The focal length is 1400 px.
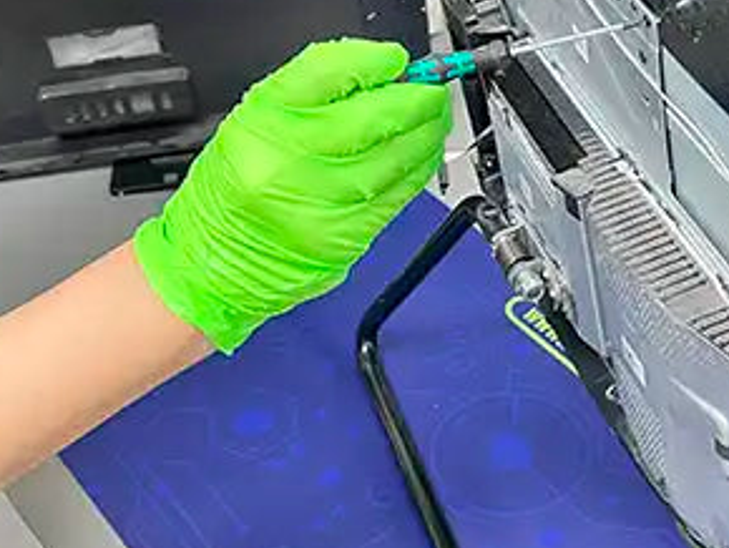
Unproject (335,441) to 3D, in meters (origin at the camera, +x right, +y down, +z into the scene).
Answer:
(-0.02, 0.12, 0.99)

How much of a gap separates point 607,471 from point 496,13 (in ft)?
1.10

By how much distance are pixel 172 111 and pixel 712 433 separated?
51cm

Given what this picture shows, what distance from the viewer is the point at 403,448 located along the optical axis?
3.16 feet

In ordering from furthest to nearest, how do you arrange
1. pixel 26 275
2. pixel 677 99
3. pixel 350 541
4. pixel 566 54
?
pixel 26 275
pixel 350 541
pixel 566 54
pixel 677 99

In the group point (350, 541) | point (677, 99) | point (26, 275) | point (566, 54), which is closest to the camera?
point (677, 99)

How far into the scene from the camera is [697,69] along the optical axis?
0.56 meters

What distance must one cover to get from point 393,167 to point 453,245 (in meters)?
0.28

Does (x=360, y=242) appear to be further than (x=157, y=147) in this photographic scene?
No

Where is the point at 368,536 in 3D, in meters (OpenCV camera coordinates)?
(0.00, 0.17, 0.93)

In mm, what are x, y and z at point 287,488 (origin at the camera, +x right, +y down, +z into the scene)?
(-50, 144, 968)

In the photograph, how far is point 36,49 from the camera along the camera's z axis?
98cm

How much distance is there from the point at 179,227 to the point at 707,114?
1.04 ft

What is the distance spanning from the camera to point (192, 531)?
948mm

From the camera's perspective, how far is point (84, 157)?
1.02 m

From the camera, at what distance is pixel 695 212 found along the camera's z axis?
635 millimetres

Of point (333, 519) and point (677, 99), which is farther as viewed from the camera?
point (333, 519)

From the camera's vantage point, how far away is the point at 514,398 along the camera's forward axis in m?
1.00

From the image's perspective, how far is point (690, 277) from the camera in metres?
0.63

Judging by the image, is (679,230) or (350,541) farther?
(350,541)

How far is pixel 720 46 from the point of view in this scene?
53 centimetres

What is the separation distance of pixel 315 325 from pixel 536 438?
20 cm

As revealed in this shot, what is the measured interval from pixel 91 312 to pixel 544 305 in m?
0.28
